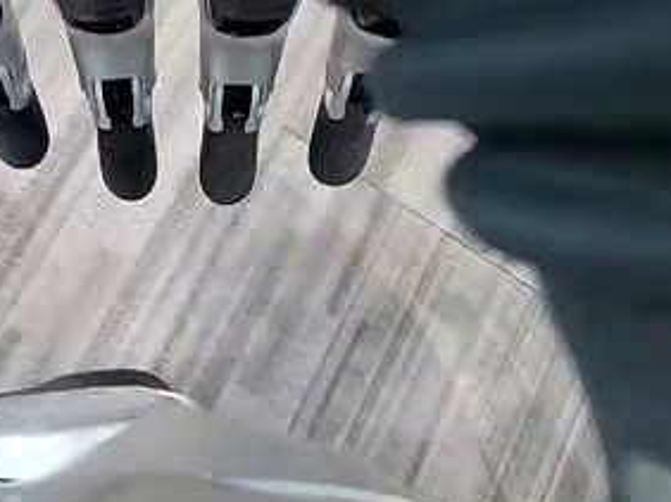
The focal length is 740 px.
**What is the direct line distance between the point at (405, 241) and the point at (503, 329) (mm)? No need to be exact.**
122 millimetres.

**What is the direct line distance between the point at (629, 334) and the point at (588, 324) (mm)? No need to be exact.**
4 millimetres.

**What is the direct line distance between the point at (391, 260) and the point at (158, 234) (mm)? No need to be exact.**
208 millimetres.

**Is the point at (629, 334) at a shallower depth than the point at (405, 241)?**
Yes.

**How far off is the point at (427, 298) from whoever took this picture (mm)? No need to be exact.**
674 millimetres.

